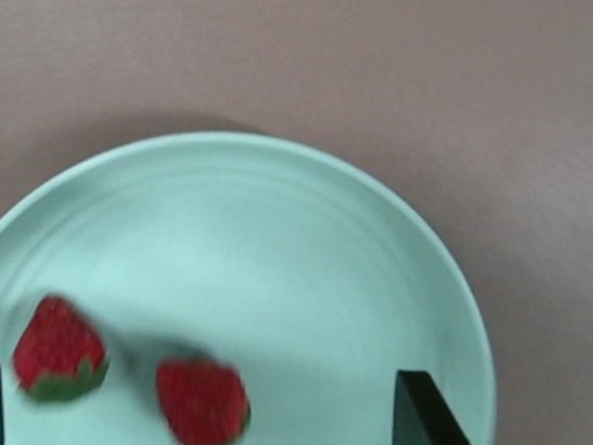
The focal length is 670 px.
In my own camera frame, to point at the mint-green plate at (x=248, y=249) I have to go up.
Distance from the fingertips to the strawberry at (x=61, y=363): 7.4 centimetres.
Aligning the TCP with the mint-green plate requires a shift to the right.
